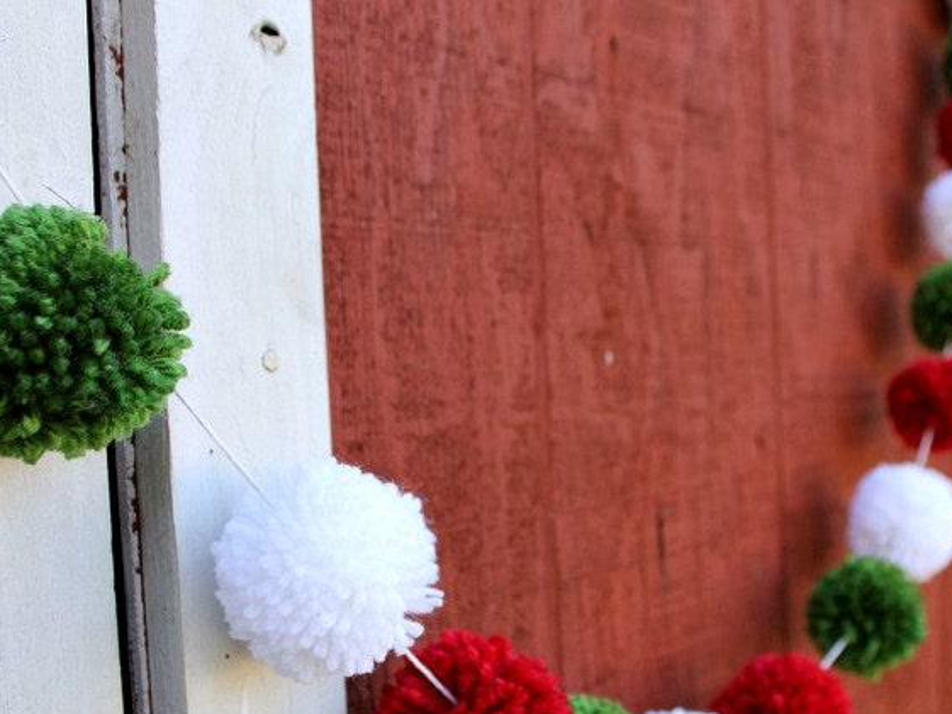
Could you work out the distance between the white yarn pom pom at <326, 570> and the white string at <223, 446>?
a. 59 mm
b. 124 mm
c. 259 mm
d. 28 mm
a
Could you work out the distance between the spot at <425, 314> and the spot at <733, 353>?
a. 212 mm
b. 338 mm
a
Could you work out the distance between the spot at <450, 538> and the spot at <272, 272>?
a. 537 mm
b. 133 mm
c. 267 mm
b
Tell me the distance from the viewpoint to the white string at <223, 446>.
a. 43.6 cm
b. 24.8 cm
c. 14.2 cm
a
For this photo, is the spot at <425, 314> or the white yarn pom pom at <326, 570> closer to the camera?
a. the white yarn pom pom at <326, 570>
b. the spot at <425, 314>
a
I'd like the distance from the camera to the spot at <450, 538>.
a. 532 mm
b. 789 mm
a
